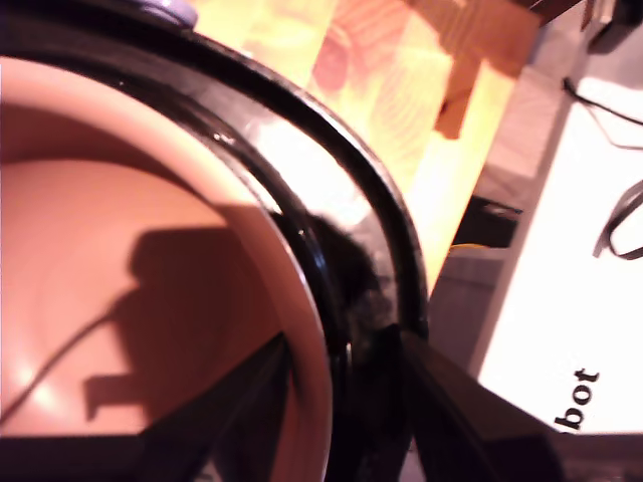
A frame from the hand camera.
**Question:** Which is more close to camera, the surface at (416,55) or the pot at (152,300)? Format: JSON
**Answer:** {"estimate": "pot at (152,300)"}

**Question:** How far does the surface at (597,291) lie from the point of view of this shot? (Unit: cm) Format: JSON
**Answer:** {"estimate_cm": 34.3}

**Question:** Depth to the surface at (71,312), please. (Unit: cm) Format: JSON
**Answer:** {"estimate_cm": 15.2}

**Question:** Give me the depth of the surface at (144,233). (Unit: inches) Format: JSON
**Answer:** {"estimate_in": 5.7}

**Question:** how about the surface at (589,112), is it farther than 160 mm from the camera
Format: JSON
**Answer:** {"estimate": true}

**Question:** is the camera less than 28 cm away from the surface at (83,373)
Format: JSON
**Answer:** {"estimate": true}

